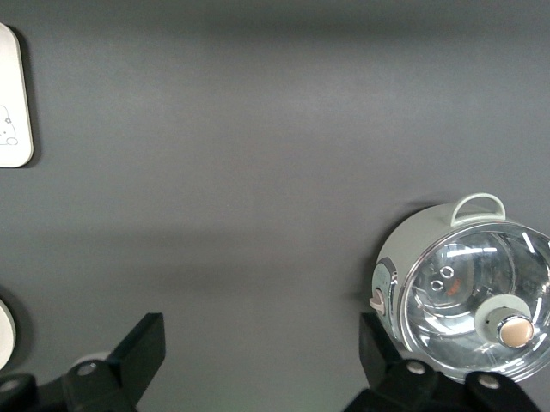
- Has the surface at column 175, row 106 got more than 0.8 metres of space between it and the camera? True or false?
- False.
- 1 metre: is the surface at column 13, row 184 farther than that from the camera? True or false?
- False.
- How far from the camera would you say the surface at column 357, row 232 is? Answer in a sentence.
- That's 0.571 metres.
- Compute the norm of the vector from the surface at column 13, row 184 to the surface at column 357, row 232. Tell me briefly.
- Close to 0.592 metres.
- Estimate the distance that separates the surface at column 43, row 251 and the surface at column 178, row 212. Tell me briefly.
- approx 0.254 metres
- Is the surface at column 178, row 212 nearer to the camera than the surface at column 410, row 292, or the other way round? Answer in a sentence.
- It looks like the surface at column 410, row 292 is nearer.
- What's the depth of the surface at column 442, row 94 in this frame? Answer in a sentence.
- I'd say 0.527 metres.
- What's the distance from my viewpoint to the surface at column 43, row 251? Answer in a sentence.
- It's about 0.581 metres away.
